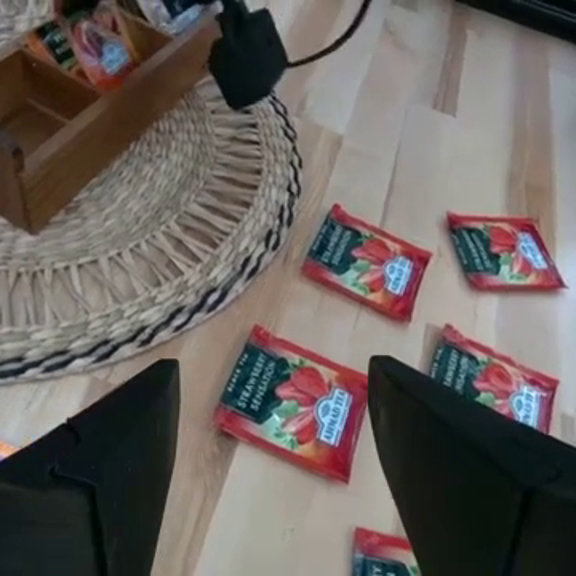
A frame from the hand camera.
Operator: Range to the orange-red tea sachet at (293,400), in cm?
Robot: 28.0 cm
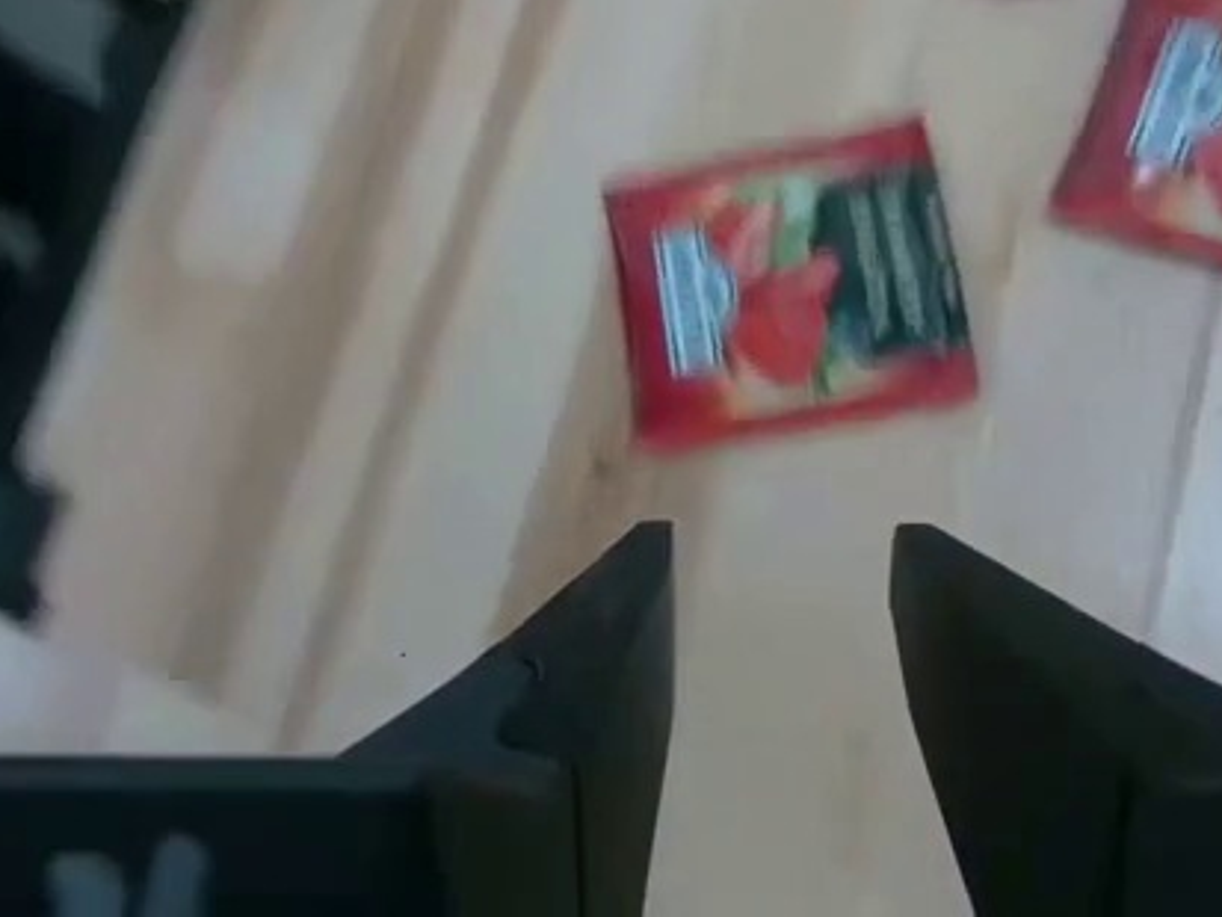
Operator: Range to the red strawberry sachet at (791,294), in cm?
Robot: 21.3 cm
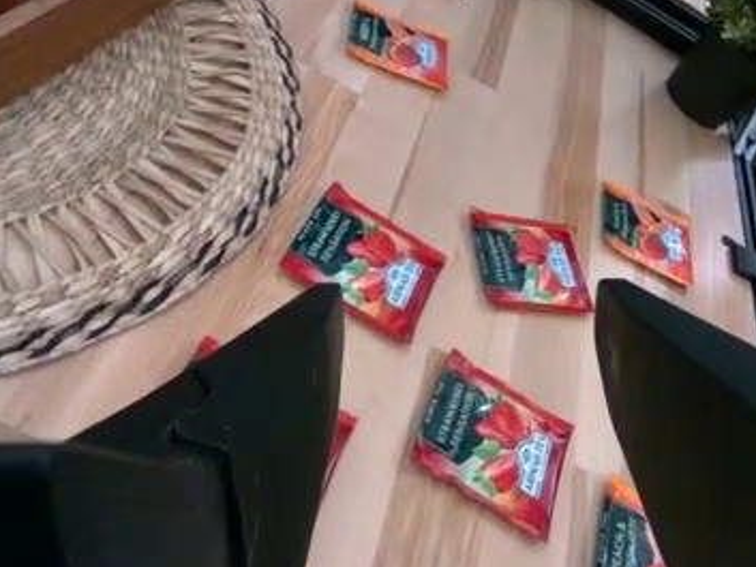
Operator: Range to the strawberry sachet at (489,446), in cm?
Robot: 32.9 cm
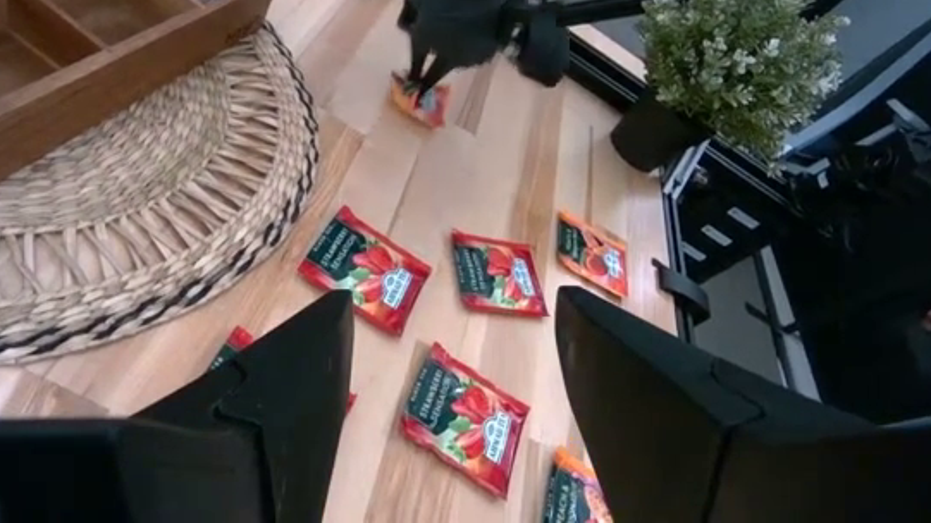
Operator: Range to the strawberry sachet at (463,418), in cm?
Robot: 33.1 cm
